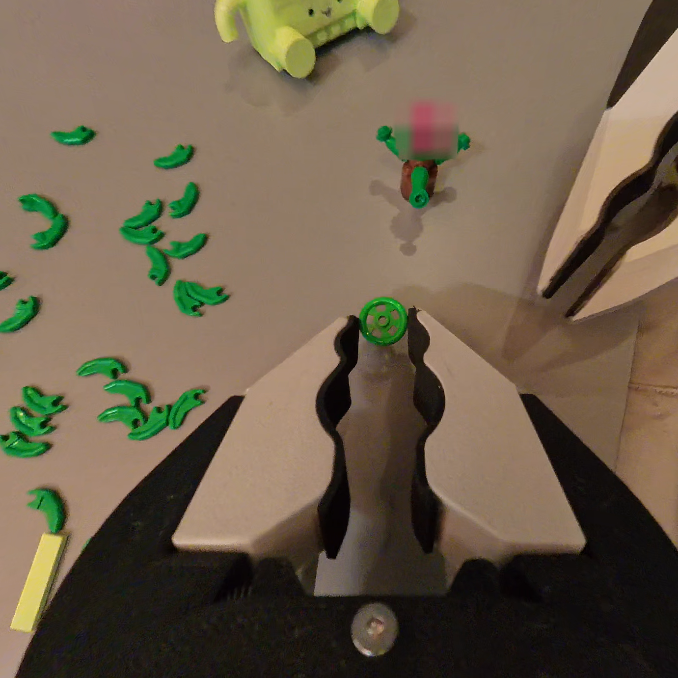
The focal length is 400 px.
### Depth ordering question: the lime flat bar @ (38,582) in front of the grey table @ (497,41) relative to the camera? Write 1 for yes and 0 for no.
1

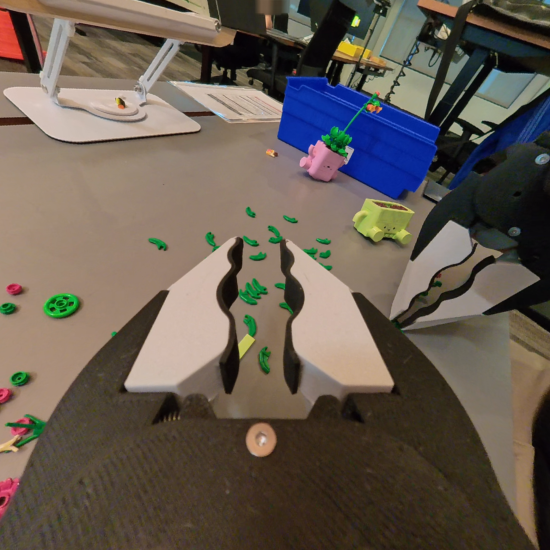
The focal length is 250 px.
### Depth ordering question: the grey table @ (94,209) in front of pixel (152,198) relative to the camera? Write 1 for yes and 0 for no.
1

